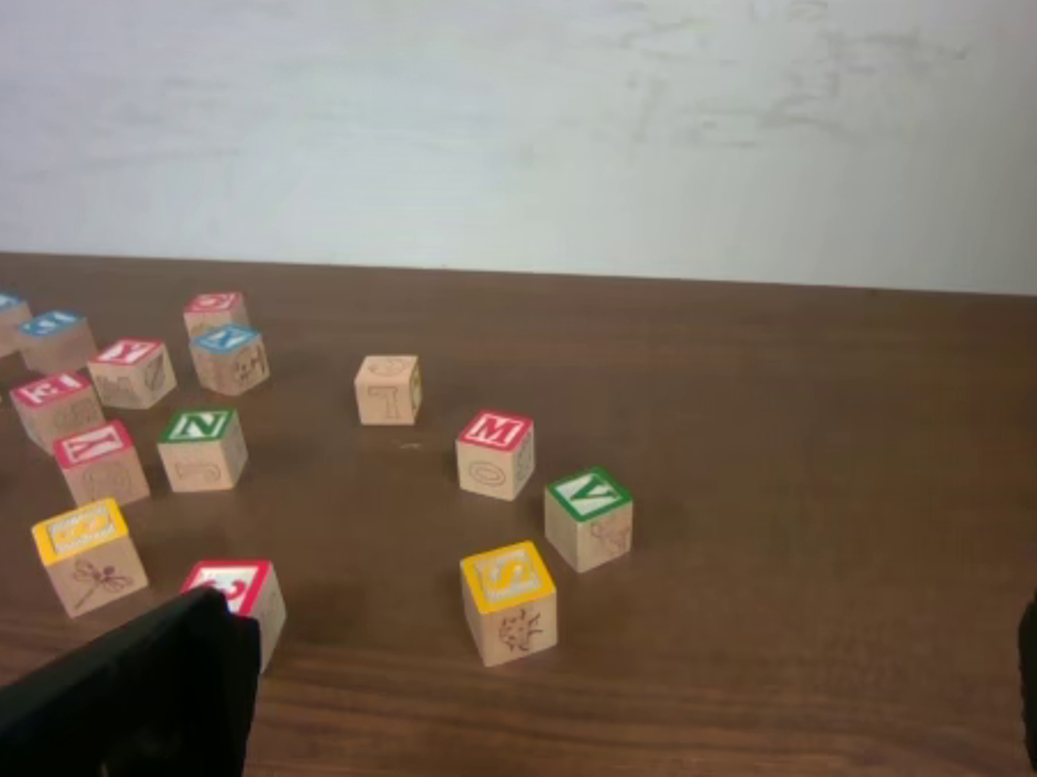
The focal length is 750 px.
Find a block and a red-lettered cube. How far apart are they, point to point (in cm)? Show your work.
Block: at (507, 580), depth ≈ 28.7 cm
Red-lettered cube: at (242, 578), depth ≈ 28.5 cm
Offset in the image plane ≈ 10.1 cm
Depth offset = 28.7 − 28.5 = 0.2 cm
Total distance = √(offset in the image plane² + depth offset²) = √(10.1² + 0.2²) = 10.1 cm
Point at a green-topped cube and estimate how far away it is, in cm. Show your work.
Location: (589, 502)
Opposite edges: (575, 476), (605, 561)
Span in pixels = √((605 − 575)² + (561 − 476)²) = 90 px
Physical span ≈ 4.0 cm
Depth = focal length × physical span ÷ span in pixels = 750 × 4.0 ÷ 90 = 33.3 cm
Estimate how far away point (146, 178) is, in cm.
60.7
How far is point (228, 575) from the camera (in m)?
0.286
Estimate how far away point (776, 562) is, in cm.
34.3
